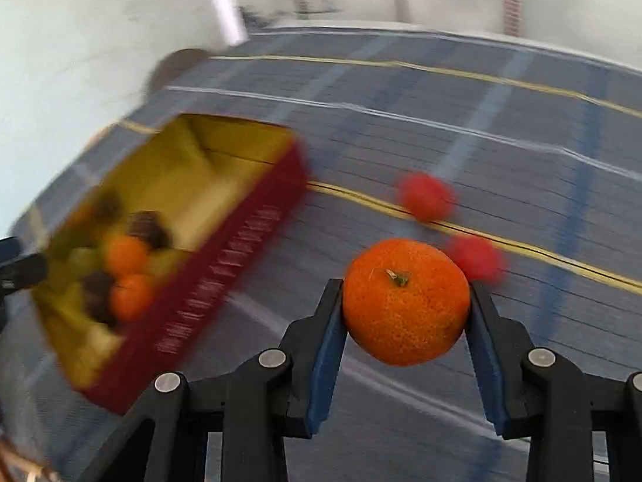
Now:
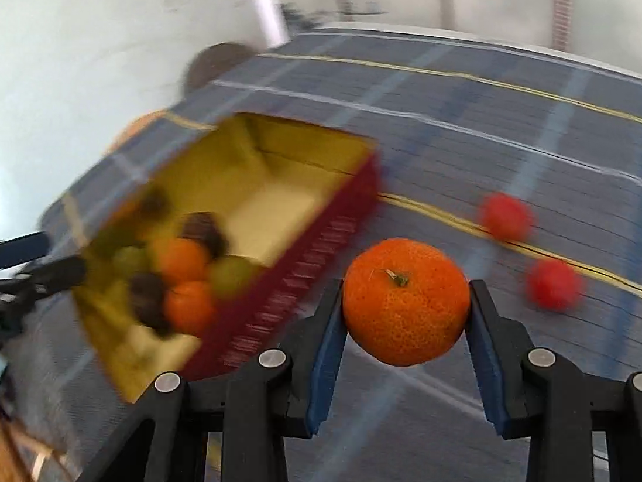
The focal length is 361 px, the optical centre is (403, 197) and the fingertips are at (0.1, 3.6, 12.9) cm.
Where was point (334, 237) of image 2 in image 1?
[259, 225]
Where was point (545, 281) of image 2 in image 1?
[465, 259]
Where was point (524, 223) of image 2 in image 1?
[446, 202]
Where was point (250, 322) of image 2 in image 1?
[181, 309]
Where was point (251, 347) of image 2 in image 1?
[183, 332]
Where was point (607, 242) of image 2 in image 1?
[536, 218]
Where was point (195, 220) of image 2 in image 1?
[139, 219]
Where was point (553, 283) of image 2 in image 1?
[473, 260]
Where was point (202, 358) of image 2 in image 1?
[142, 346]
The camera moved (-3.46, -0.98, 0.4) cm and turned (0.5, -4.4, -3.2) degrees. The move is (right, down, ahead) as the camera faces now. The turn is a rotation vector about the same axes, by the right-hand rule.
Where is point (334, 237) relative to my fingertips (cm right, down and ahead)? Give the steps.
Match in image 1: (259, 225)
Lens distortion: too large to triangulate
Depth by eye ~ 23.9 cm
Right of the camera = (x - centre x) * depth / focal length = (334 - 403) * 23.9 / 361 = -4.6 cm
Down from the camera = (y - centre y) * depth / focal length = (237 - 197) * 23.9 / 361 = 2.6 cm
From the fingertips = (right, down, depth) - fingertips = (-4.6, 2.6, 23.9) - (0.1, 3.6, 12.9) = (-4.7, -1.0, 11.0) cm
Between the fingers? no
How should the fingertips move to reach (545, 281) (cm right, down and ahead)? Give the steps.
Match in image 1: (465, 259)
Lens distortion: too large to triangulate
Depth by eye ~ 18.5 cm
Right of the camera ~ 7.8 cm
Down from the camera ~ 4.6 cm
From the fingertips = (right, down, depth) - fingertips = (7.8, 4.6, 18.5) - (0.1, 3.6, 12.9) = (7.7, 1.0, 5.6) cm
Between the fingers? no
